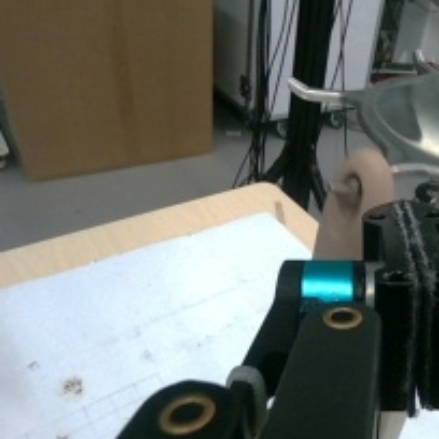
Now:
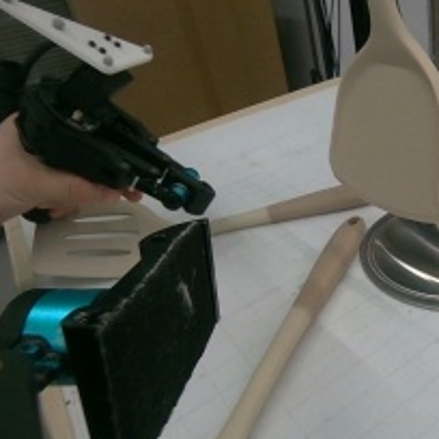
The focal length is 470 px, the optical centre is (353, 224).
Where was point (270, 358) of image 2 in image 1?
out of view
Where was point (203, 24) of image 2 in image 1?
[130, 9]
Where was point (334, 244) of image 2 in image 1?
out of view
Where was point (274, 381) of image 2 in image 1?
out of view
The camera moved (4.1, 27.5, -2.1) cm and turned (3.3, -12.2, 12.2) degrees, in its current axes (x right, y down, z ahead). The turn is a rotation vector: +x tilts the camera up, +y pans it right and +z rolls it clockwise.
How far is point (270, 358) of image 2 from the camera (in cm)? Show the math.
Same point in image 1: out of view, so can't triangulate
Estimated depth: about 26.8 cm
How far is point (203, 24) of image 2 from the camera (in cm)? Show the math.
Same point in image 1: (130, 9)
Lens distortion: small
With the camera's turn undone = (130, 9) rotated by (-3.3, 12.2, -12.2) degrees = (213, 93)
Disparity in y = 93 - 24 = 69 px
Pixels from centre = 93 - 224 = -131 px
Depth = (focal length * move down - pixels from centre * move ahead) / disparity = (470 * 27.5 - (-131) * (-2.1)) / 69 = (12925 - 275.1) / 69 = 12649.9 / 69 = 183.3 cm
